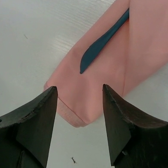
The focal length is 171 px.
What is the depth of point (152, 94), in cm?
20.7
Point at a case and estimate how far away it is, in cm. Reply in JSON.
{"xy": [153, 27], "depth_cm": 16.4}
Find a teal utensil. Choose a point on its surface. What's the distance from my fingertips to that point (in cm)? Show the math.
Where the fingertips would meet: pixel (79, 88), depth ≈ 14.9 cm
Teal utensil: pixel (102, 42), depth ≈ 19.4 cm
Ahead = object depth − fingertip depth = 19.4 − 14.9 = 4.5 cm
Right of the fingertips ≈ 2.5 cm
Down from the fingertips ≈ -4.7 cm
Total distance = √(ahead² + right² + down²) = √(4.5² + 2.5² + (-4.7)²) = 7.0 cm
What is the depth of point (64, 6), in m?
0.221
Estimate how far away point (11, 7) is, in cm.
25.6
